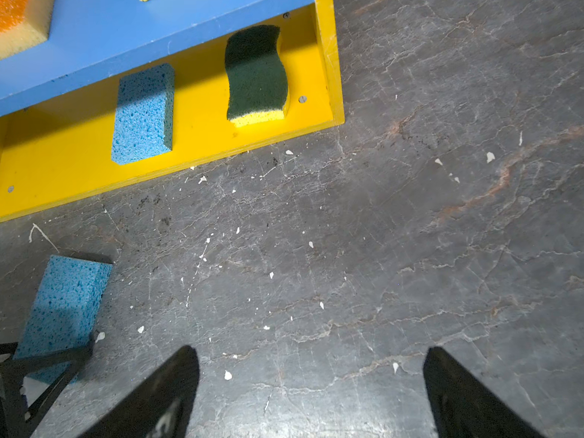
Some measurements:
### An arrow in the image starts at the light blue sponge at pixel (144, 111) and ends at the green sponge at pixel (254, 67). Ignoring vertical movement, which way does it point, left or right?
right

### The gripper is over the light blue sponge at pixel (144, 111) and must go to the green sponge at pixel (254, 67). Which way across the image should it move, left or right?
right

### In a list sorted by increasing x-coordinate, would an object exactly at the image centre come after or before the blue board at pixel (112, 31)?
after

